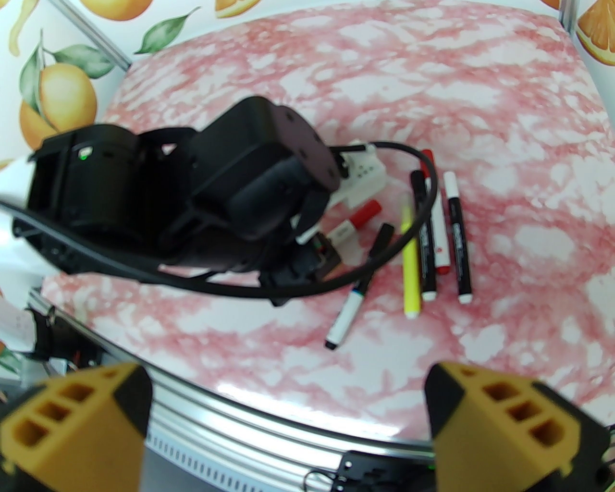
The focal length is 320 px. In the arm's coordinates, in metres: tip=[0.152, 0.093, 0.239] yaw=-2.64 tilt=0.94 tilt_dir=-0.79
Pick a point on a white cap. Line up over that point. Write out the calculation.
White cap: at (451, 188)
Where the gripper would land: (378, 367)
Error right in the picture ≈ 0.103 m
Error up in the picture ≈ 0.175 m
Picture right, in the arm's axes = (cos(yaw), sin(yaw)) = (cos(-2.64), sin(-2.64)) = (-0.877, -0.481)
Picture up, in the arm's axes = (-sin(yaw), cos(yaw)) = (0.481, -0.877)
Move = error right × picture right + error up × picture up = 0.103 × (-0.877, -0.481) + 0.175 × (0.481, -0.877) = (-0.006, -0.203) m
Target = tip + move = (0.152, 0.093) + (-0.006, -0.203) = (0.146, -0.110) m
Distance to move = √((-0.006)² + (-0.203)²) = 0.203 m
Lined up before moving (within 0.02 m)? 0.203 ≥ 0.02, so no
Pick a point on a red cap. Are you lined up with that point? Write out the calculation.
Red cap: at (370, 214)
Where the gripper would land: (378, 367)
Error right in the picture ≈ 0.007 m (measured in the arm's xy plane; from this camera angle, the point appears left of the landing spot)
Error up in the picture ≈ 0.162 m
Picture right, in the arm's axes = (cos(yaw), sin(yaw)) = (cos(-2.64), sin(-2.64)) = (-0.877, -0.481)
Picture up, in the arm's axes = (-sin(yaw), cos(yaw)) = (0.481, -0.877)
Move = error right × picture right + error up × picture up = 0.007 × (-0.877, -0.481) + 0.162 × (0.481, -0.877) = (0.072, -0.145) m
Target = tip + move = (0.152, 0.093) + (0.072, -0.145) = (0.224, -0.052) m
Distance to move = √(0.072² + (-0.145)²) = 0.162 m
Lined up (within 0.02 m)? 0.162 ≥ 0.02, so no
